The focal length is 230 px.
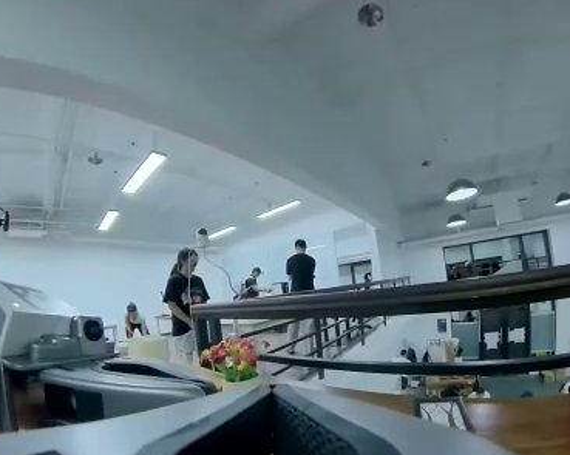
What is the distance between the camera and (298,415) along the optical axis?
74 millimetres

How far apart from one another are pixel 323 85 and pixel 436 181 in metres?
3.160

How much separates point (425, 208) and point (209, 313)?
5.299 m

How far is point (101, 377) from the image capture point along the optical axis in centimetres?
8.3

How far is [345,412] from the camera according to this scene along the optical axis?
68 mm

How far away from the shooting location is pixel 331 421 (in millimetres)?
62

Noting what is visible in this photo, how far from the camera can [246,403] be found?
0.077 m

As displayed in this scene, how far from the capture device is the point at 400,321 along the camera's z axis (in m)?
3.522

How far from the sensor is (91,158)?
197.2 cm

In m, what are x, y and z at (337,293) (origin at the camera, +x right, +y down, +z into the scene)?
(0.143, 0.176, 0.604)

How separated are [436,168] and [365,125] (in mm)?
1839

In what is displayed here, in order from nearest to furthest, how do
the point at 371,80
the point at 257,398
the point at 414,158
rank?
the point at 257,398
the point at 371,80
the point at 414,158

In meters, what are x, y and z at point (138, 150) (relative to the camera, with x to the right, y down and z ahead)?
(-1.926, -1.102, 2.838)

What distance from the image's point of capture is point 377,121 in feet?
9.603

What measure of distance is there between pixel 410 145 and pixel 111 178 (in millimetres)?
4595

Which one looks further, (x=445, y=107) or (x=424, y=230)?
(x=424, y=230)

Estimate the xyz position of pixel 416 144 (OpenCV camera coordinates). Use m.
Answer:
(1.958, -1.317, 3.313)

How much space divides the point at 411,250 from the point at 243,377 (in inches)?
206.24

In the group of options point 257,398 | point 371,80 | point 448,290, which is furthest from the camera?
point 371,80

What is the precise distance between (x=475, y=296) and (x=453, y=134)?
12.114 ft

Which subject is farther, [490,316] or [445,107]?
[490,316]

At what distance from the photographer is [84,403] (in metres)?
0.067

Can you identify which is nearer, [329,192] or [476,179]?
[329,192]
